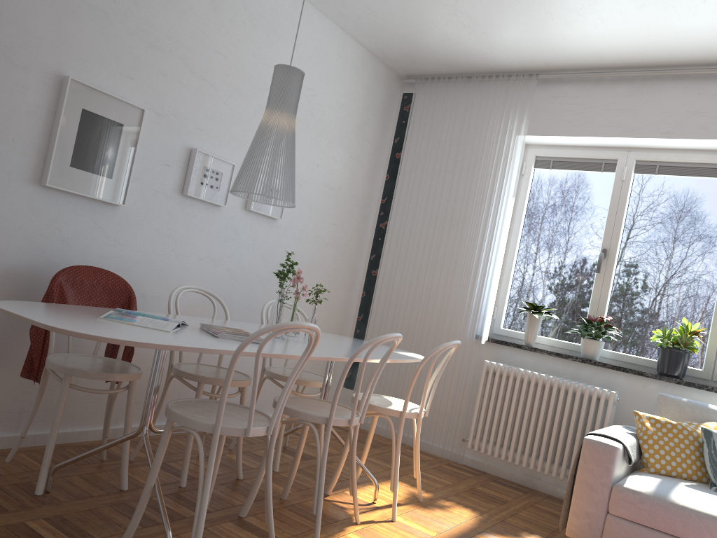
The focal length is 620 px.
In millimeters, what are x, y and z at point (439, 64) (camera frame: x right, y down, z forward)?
(621, -1655, 4765)

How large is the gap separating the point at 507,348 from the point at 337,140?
77.9 inches

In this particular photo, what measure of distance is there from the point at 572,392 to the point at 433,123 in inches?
91.0

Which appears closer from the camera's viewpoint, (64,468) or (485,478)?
(64,468)

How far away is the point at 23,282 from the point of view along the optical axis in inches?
115

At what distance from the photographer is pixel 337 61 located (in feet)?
14.8

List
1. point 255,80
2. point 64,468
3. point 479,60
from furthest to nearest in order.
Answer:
point 479,60 → point 255,80 → point 64,468

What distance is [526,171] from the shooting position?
4768 mm

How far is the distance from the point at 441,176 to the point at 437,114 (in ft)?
1.68

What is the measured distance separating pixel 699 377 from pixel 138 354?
3449 millimetres

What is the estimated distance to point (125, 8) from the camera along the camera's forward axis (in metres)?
3.12

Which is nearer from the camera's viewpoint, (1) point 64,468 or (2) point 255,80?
(1) point 64,468

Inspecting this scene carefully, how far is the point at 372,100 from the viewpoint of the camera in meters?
4.93

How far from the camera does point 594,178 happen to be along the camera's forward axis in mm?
4515

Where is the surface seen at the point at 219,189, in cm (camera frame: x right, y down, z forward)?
(-84, -54, 373)

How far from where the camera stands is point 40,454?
296 cm

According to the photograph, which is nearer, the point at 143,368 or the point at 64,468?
the point at 64,468

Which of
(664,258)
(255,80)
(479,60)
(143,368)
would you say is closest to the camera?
(143,368)

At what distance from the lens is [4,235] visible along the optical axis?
9.21 feet

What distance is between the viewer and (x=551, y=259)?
4.61 m

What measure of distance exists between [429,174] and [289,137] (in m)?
2.38

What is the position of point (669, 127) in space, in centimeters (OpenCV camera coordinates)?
(202, -99, 404)

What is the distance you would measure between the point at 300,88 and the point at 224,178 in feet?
3.92
